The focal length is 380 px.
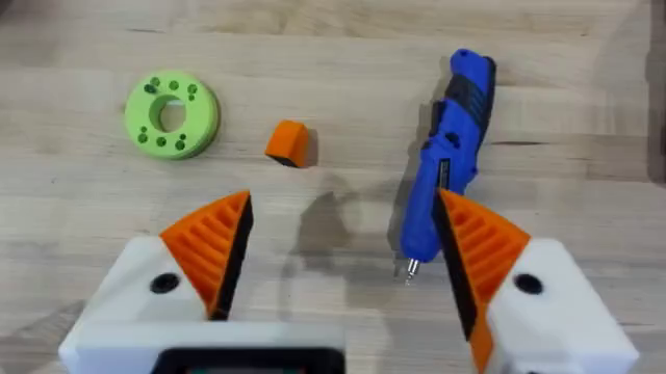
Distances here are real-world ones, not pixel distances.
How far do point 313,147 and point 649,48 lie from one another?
1.163 ft

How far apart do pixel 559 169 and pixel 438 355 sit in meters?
0.220

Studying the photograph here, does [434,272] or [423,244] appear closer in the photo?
[423,244]

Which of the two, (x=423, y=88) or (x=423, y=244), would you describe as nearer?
(x=423, y=244)

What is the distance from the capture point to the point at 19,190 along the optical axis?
0.398 m

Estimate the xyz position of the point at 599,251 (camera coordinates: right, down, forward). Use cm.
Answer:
(25.7, 6.9, 37.3)

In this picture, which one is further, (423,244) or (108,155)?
(108,155)

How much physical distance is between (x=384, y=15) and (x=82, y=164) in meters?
0.351

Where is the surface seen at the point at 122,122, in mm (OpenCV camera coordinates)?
(-226, -62, 398)

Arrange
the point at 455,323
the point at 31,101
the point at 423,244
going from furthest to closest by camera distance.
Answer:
the point at 31,101
the point at 455,323
the point at 423,244

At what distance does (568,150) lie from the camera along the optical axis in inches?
14.97

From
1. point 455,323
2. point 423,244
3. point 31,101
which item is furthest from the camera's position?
point 31,101

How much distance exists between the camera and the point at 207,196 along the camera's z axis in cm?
39.0

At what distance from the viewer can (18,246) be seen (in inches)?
15.53

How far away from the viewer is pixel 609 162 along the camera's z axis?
0.378 m

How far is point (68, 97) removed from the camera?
0.402 m

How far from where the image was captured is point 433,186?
1.119ft

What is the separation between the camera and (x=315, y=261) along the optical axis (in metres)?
0.382

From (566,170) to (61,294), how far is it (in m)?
0.527

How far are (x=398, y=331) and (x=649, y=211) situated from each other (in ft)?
0.901

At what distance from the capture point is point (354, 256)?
1.250 ft

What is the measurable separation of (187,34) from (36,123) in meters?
0.185

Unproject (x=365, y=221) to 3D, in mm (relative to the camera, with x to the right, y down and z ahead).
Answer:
(28, 41, 383)
